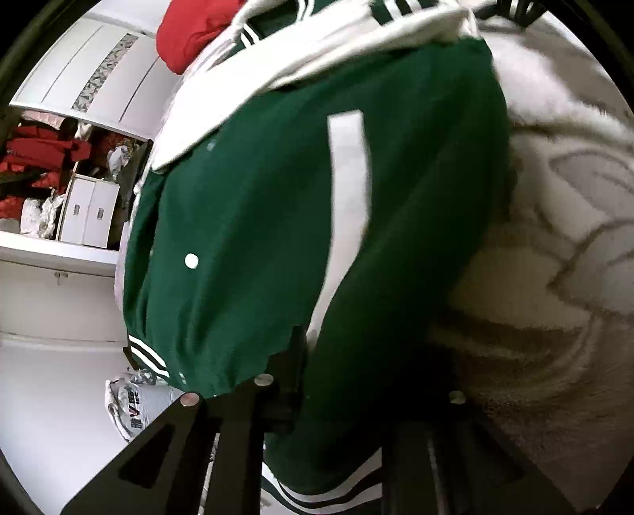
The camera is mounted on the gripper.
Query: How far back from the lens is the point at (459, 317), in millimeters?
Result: 121 mm
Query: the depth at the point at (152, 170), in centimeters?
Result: 30.6 cm
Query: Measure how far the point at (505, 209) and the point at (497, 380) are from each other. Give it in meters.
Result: 0.100 m
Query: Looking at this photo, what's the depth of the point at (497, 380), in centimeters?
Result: 10.1 cm
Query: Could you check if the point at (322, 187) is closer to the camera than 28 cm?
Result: Yes
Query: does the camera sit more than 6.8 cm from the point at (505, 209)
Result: Yes
